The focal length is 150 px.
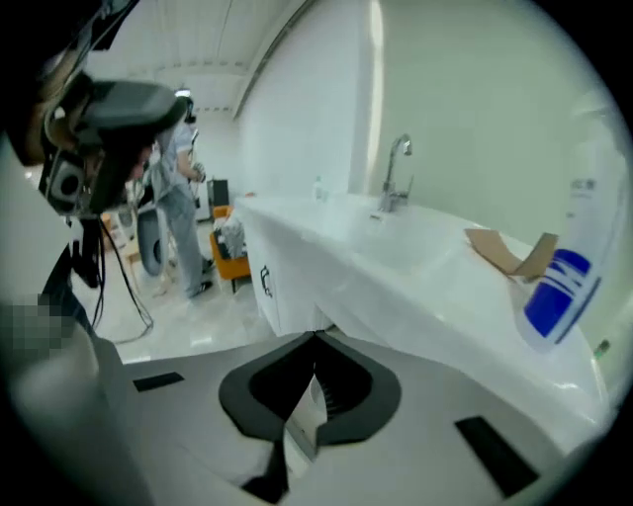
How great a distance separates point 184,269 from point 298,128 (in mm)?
1480

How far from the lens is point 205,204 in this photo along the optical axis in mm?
3373

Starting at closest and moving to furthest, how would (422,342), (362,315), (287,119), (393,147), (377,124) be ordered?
(422,342) < (362,315) < (393,147) < (377,124) < (287,119)

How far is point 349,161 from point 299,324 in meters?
0.78

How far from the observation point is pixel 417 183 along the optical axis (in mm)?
621

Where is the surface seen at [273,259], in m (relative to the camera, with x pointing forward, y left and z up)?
(0.436, 0.131, -0.020)

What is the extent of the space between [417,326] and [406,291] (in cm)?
2.7

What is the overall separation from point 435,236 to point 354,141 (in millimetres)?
614

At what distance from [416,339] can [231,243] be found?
1193mm

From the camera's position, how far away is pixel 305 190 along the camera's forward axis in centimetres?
107.5

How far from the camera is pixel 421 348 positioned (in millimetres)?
86

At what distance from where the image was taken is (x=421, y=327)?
0.277ft

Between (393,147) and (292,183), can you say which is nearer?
(393,147)

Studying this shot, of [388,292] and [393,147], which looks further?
[393,147]

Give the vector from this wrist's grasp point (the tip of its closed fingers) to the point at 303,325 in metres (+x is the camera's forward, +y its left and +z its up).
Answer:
(0.262, 0.030, -0.139)

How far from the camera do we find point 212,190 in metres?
2.91

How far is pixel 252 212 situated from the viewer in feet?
1.22

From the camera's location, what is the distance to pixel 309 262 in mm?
193

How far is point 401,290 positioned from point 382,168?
874mm

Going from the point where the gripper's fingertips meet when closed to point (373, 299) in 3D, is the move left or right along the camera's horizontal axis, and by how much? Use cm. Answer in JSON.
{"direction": "right", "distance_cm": 5.4}

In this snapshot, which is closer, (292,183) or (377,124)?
(377,124)

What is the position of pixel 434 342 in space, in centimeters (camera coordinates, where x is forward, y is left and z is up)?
(7.7, -8.0, -6.1)

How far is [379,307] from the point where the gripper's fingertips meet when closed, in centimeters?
5.9

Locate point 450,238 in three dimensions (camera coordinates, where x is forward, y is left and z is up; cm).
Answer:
(34.3, -38.2, 4.1)

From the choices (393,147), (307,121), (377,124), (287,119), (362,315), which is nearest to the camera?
(362,315)

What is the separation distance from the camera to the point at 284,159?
4.042ft

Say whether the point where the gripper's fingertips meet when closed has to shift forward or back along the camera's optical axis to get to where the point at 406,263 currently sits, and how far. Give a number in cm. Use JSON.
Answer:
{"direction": "forward", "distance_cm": 30.0}
